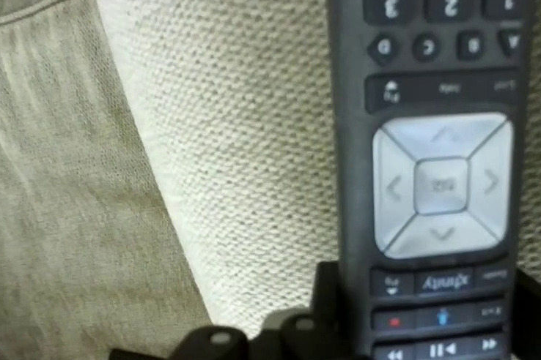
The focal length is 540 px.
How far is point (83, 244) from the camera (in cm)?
55.6
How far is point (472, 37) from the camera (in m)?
0.118
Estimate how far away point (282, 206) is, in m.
0.184
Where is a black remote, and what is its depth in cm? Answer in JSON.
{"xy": [432, 15], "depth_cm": 11.5}
